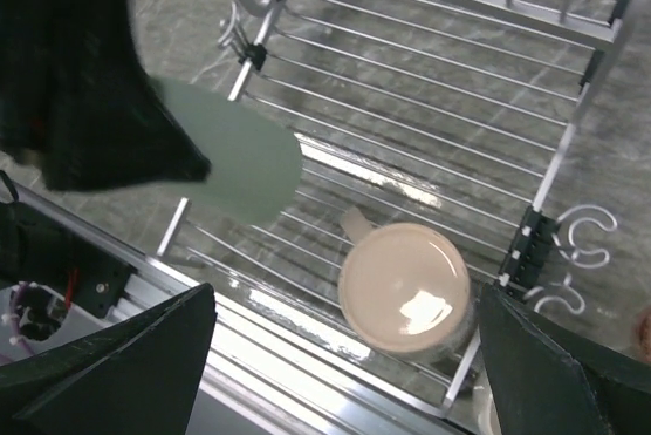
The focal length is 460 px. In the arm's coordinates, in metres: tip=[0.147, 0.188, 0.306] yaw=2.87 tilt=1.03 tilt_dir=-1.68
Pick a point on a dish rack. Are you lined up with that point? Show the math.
Dish rack: at (433, 86)
Spot straight below the gripper: (408, 301)
Offset right in the picture ≈ -0.004 m
Offset up in the picture ≈ 0.216 m
Picture right, in the arm's axes = (cos(yaw), sin(yaw)) = (cos(2.87), sin(2.87)) = (-0.963, 0.268)
Picture up, in the arm's axes = (-sin(yaw), cos(yaw)) = (-0.268, -0.963)
Move = offset right × picture right + offset up × picture up = -0.004 × (-0.963, 0.268) + 0.216 × (-0.268, -0.963) = (-0.054, -0.209) m
Target = tip + move = (0.147, 0.188) + (-0.054, -0.209) = (0.093, -0.021) m
Distance to move = √((-0.054)² + (-0.209)²) = 0.216 m
Lined up (within 0.02 m)? 0.216 ≥ 0.02, so no
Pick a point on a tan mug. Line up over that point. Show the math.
Tan mug: at (404, 281)
Spot straight below the gripper: (408, 301)
Offset right in the picture ≈ -0.002 m
Offset up in the picture ≈ 0.012 m
Picture right, in the arm's axes = (cos(yaw), sin(yaw)) = (cos(2.87), sin(2.87)) = (-0.963, 0.268)
Picture up, in the arm's axes = (-sin(yaw), cos(yaw)) = (-0.268, -0.963)
Move = offset right × picture right + offset up × picture up = -0.002 × (-0.963, 0.268) + 0.012 × (-0.268, -0.963) = (-0.001, -0.012) m
Target = tip + move = (0.147, 0.188) + (-0.001, -0.012) = (0.146, 0.176) m
Distance to move = √((-0.001)² + (-0.012)²) = 0.012 m
Lined up before moving (within 0.02 m)? 0.012 < 0.02, so yes
